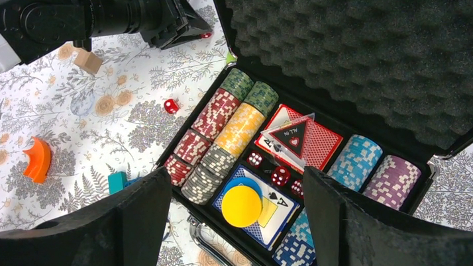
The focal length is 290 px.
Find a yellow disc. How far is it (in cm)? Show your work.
Position in the image: (242, 202)
Endpoints: (232, 188), (250, 224)
Span in pixels = √((250 − 232)² + (224 − 188)²) = 40 px
Actual span ≈ 4.9 cm
Distance from the camera = focal length × actual span / span in pixels = 290 × 4.9 / 40 = 35.5 cm
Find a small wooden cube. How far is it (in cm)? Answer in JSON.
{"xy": [87, 61], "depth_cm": 52.2}
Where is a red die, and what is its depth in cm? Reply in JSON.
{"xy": [281, 175], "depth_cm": 35.5}
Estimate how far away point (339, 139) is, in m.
0.350
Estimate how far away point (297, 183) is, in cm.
35.1
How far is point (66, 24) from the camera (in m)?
0.288
